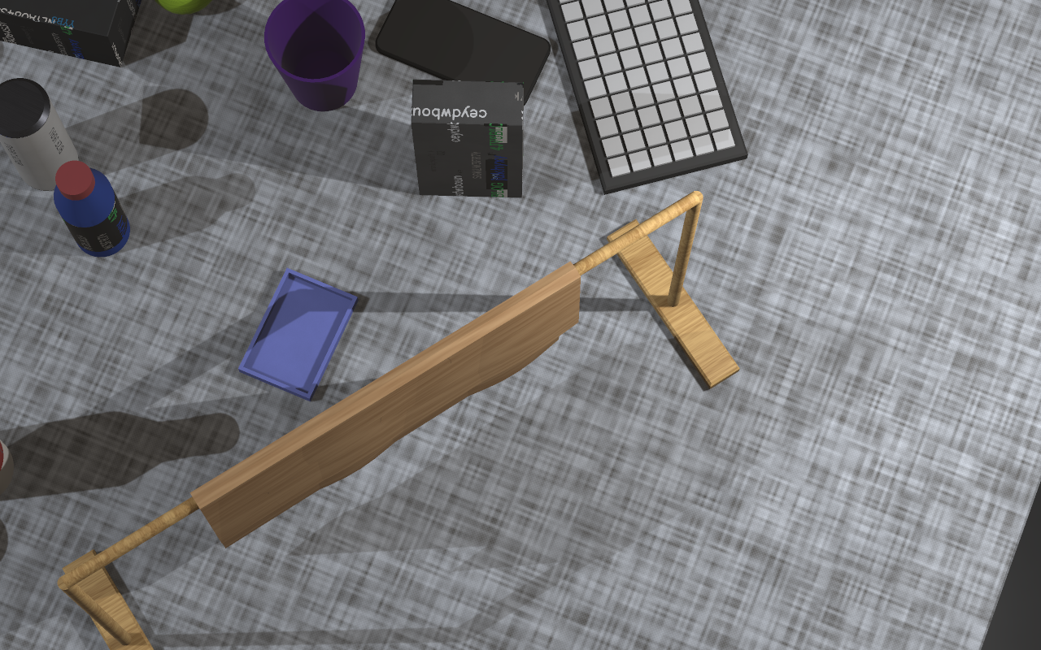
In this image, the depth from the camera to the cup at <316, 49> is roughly 2.00 m.
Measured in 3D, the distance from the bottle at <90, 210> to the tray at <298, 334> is 0.21 m.
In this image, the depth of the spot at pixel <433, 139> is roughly 1.84 m.
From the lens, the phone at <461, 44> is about 2.00 m away.
